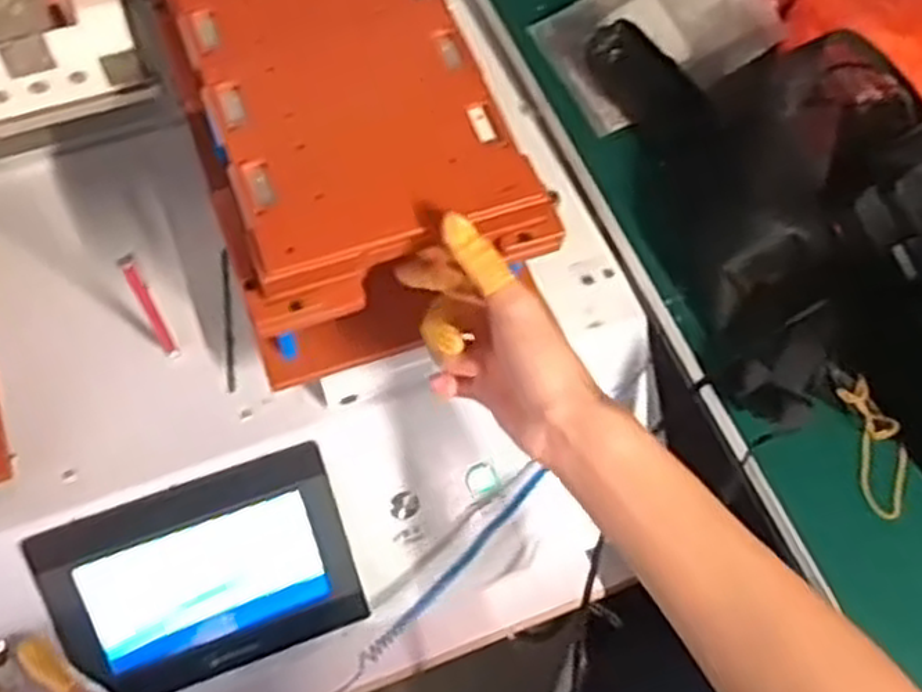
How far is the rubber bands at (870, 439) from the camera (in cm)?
64.9
